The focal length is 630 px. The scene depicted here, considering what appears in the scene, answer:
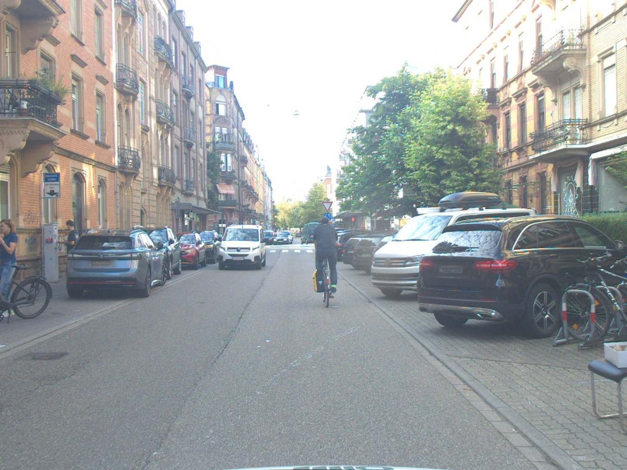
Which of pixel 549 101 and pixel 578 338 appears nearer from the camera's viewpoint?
pixel 578 338

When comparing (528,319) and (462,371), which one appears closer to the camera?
(462,371)

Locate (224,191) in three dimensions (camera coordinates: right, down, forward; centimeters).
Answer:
(-1110, -514, 7877)

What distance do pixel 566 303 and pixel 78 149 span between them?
19.8m

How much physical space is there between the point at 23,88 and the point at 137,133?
15.6m

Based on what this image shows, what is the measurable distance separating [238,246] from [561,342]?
19225 millimetres

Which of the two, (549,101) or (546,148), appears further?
(549,101)

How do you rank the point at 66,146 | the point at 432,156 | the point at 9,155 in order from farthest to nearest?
the point at 432,156, the point at 66,146, the point at 9,155

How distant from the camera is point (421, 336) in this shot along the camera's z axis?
9262mm

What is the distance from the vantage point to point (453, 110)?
102 feet

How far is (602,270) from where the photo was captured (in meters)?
7.93

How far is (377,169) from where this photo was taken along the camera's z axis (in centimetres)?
4345

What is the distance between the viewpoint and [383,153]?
3986cm

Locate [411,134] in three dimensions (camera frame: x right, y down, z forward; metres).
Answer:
(5.87, -5.79, 38.00)

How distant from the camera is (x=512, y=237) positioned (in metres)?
8.73

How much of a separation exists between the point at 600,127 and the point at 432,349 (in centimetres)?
1989

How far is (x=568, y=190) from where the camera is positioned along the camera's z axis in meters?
28.3

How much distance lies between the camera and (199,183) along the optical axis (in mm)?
51883

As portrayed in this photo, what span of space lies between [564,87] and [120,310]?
22.4 metres

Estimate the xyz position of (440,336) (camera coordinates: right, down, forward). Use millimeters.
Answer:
(1852, 1408, 9240)

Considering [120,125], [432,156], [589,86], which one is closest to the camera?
[589,86]

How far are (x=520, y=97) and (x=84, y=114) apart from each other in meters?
22.0

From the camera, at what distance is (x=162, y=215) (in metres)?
38.8
